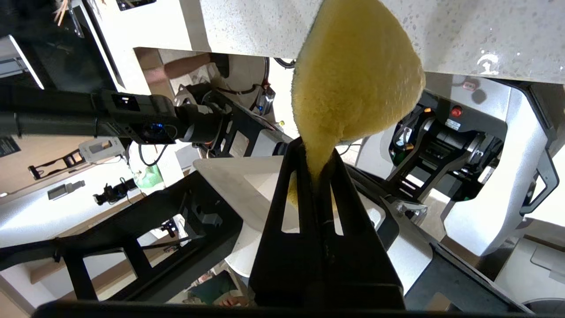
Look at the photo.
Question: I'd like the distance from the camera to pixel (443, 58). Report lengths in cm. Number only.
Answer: 24.3

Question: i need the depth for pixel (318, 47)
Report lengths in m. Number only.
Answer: 0.103

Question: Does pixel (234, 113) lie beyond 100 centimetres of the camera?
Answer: No.

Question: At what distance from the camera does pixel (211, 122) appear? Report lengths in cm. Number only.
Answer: 62.3

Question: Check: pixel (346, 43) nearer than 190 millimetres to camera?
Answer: Yes.

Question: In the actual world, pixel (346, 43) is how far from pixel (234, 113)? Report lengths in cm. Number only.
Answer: 54.3

